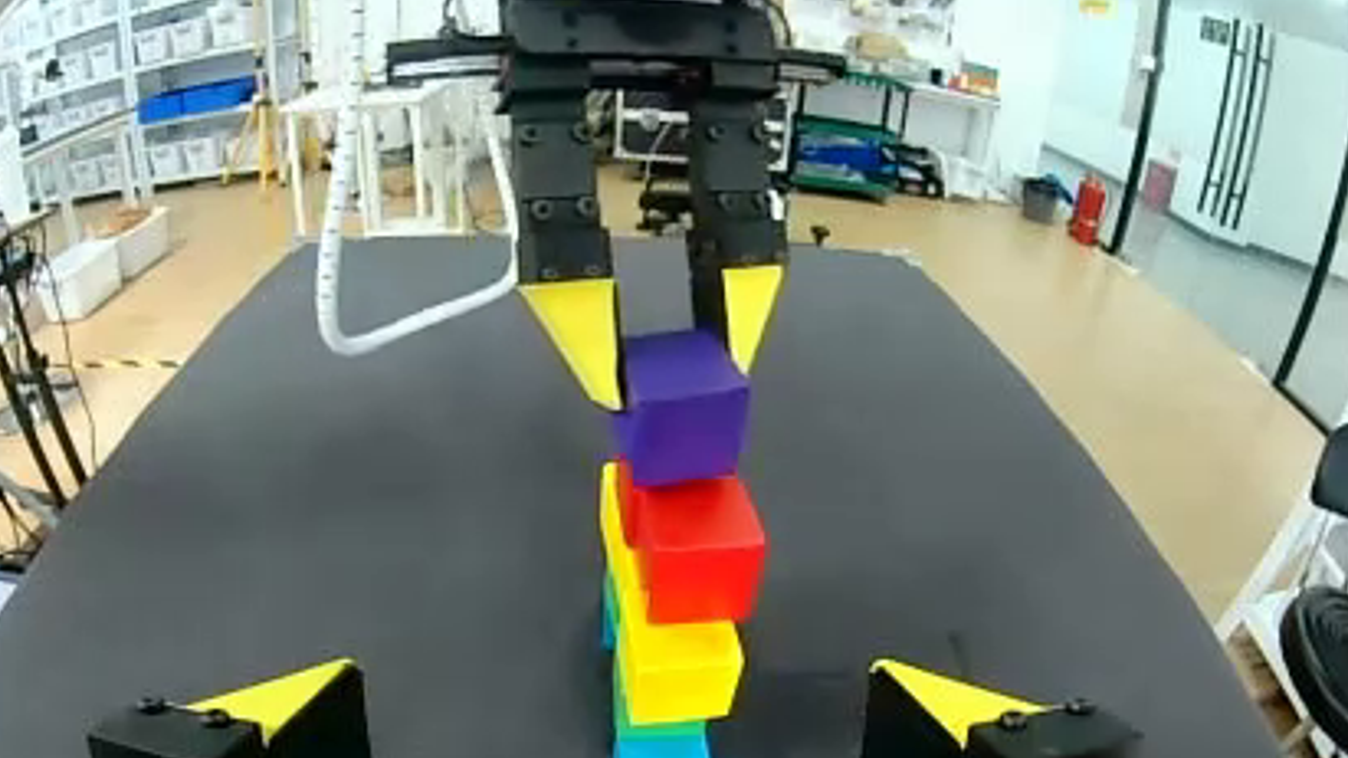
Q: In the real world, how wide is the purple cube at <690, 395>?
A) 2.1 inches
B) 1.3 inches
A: B) 1.3 inches
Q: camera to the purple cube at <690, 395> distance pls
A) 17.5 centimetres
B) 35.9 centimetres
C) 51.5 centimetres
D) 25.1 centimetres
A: A) 17.5 centimetres
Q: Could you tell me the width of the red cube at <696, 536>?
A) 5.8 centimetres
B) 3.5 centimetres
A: B) 3.5 centimetres
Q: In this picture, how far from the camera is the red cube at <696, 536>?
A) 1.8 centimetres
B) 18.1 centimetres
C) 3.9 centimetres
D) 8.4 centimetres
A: B) 18.1 centimetres
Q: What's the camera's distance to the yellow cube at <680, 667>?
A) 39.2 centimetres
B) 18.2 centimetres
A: B) 18.2 centimetres
